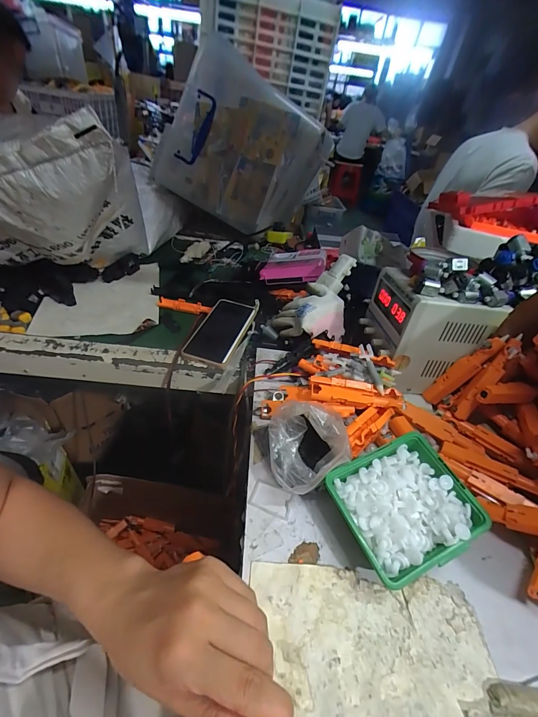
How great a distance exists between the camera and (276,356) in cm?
52.4

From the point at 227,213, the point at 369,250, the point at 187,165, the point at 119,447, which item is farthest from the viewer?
the point at 119,447

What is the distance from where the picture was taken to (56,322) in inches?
22.29

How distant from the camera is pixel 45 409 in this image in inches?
32.19

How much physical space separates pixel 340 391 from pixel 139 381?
1.026 ft

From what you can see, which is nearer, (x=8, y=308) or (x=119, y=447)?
(x=8, y=308)

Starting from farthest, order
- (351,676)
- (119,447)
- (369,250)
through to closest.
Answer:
(119,447) > (369,250) > (351,676)

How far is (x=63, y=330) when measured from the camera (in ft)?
1.813

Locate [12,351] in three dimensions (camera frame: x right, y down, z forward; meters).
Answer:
(-0.382, -0.011, 0.497)

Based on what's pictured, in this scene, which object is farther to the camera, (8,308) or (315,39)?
(315,39)

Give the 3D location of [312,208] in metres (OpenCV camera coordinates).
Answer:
(0.349, -1.196, 2.656)

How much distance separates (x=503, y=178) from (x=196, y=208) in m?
0.840

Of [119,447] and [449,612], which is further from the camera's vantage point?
[119,447]

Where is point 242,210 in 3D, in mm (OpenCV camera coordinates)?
(-69, -382, 862)

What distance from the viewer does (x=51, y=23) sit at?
1.765 m

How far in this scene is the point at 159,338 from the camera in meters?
0.579

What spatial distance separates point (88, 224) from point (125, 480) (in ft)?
1.771

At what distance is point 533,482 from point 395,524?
19.3 cm

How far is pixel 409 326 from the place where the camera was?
1.392ft

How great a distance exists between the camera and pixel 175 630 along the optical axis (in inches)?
7.31

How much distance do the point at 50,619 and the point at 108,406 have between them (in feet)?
2.135

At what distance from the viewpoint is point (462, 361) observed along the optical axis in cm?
44.9

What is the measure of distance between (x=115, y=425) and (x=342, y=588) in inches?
34.64
